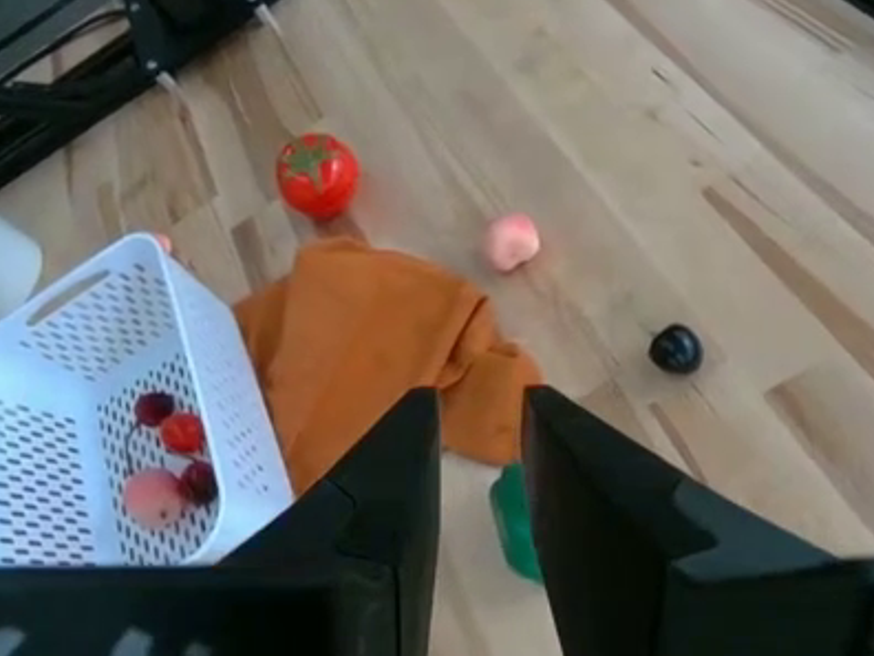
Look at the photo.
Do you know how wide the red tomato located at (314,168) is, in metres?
0.053 m
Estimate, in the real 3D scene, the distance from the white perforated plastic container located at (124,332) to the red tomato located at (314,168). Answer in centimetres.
16.1 cm
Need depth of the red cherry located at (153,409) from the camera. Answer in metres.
0.434 m
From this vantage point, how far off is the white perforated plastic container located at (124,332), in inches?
18.0 in
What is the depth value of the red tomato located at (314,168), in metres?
0.458 m
